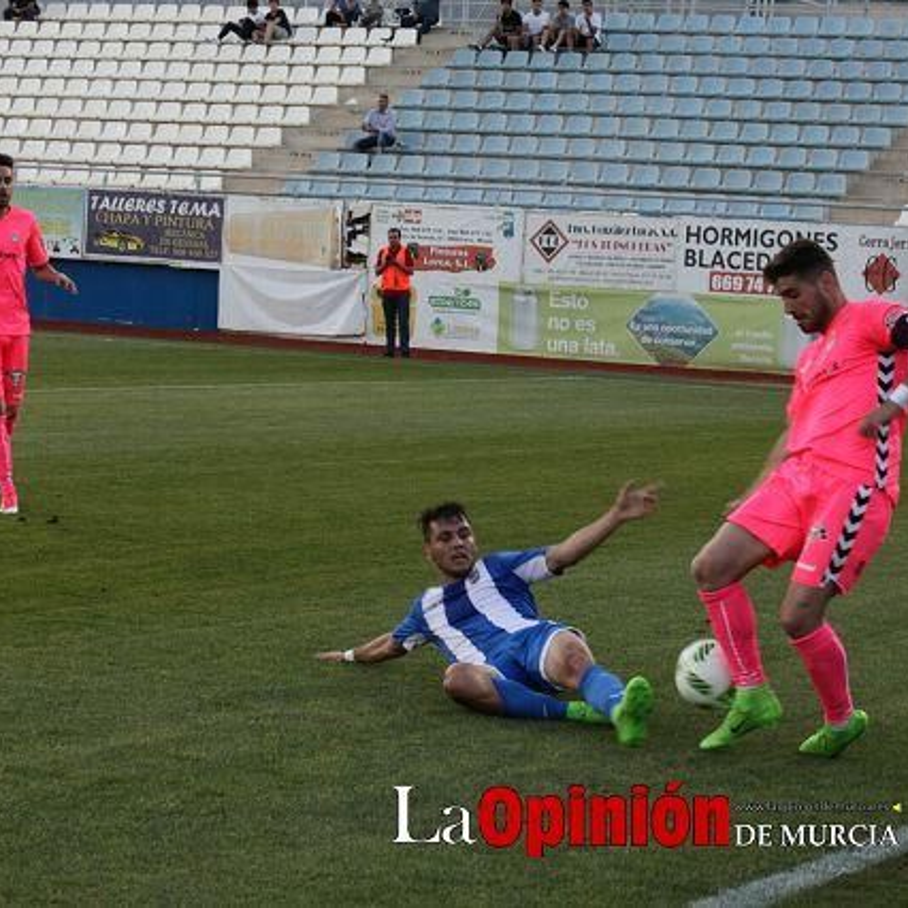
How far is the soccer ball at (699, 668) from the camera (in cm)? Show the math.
Endpoints: (702, 638), (702, 707)
Real size ≈ 24.3 cm
Size in the image = 707 − 638 = 69 px
Focal length ≈ 2350 px
Depth = focal length × real size ÷ size in the image = 2350 × 24.3 ÷ 69 = 827.6 cm
